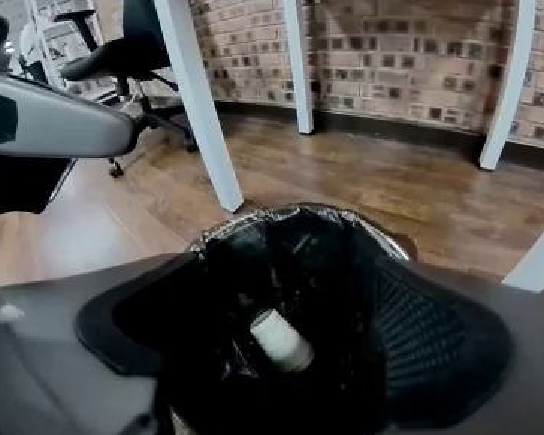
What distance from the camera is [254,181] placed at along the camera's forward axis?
726 millimetres

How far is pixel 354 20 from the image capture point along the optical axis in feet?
1.66

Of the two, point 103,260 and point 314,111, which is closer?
point 103,260

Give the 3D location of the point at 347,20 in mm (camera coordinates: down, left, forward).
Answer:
(-617, -242, 518)

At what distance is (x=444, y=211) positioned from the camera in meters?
0.51

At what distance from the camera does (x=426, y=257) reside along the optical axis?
451mm

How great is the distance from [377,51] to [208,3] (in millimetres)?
823

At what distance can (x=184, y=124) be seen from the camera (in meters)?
1.03

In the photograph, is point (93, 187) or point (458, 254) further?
point (93, 187)

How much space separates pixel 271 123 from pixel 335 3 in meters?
0.58

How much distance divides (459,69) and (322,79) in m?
0.48

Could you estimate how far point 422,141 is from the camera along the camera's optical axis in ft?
2.19

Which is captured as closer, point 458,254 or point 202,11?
point 458,254

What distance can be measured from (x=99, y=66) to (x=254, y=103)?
2.268 feet

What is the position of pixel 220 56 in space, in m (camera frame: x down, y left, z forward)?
(-0.773, 0.274, 0.916)

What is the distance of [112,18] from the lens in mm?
1202

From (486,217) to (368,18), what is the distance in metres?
0.68

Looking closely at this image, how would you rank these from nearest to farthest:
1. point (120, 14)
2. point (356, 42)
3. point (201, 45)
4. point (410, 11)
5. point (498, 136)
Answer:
point (410, 11) < point (498, 136) < point (356, 42) < point (201, 45) < point (120, 14)

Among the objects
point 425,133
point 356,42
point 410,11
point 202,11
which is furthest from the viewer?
point 202,11

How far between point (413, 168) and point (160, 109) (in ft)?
3.86

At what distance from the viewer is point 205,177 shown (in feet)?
2.55

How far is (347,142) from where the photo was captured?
774 mm

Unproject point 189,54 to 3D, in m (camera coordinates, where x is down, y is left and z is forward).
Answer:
(-0.304, 0.171, 0.352)
